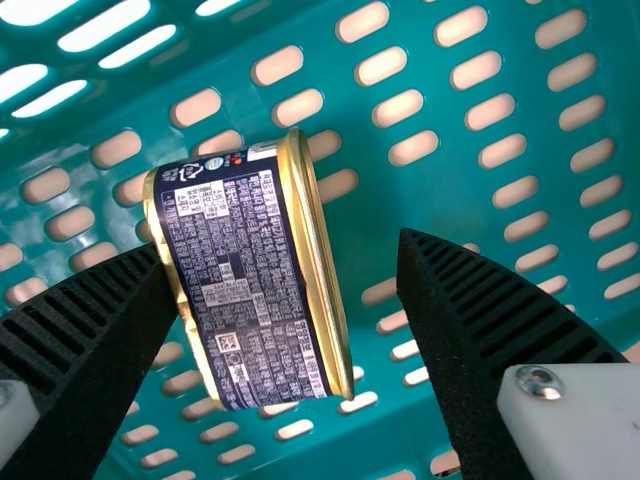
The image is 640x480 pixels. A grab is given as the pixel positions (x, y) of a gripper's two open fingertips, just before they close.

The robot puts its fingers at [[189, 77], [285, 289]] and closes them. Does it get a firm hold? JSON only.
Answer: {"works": false, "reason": "finger_hits_object"}

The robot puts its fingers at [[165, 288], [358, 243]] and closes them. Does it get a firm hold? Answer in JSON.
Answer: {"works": true}

